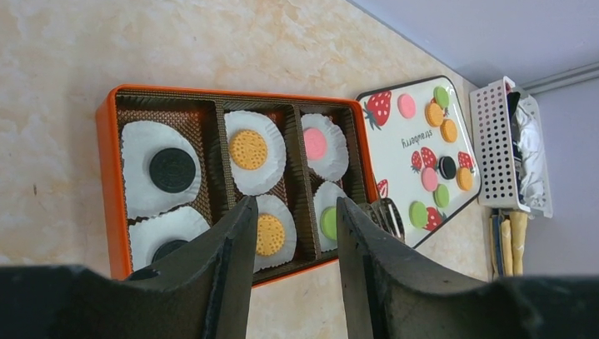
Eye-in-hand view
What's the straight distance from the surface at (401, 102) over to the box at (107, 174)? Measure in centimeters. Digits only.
50.4
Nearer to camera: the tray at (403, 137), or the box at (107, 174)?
box
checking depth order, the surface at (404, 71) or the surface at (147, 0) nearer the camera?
surface at (147, 0)
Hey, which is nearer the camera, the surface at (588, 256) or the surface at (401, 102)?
surface at (401, 102)
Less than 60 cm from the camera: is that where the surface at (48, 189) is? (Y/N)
Y
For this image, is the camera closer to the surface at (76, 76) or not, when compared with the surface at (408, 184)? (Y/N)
Y
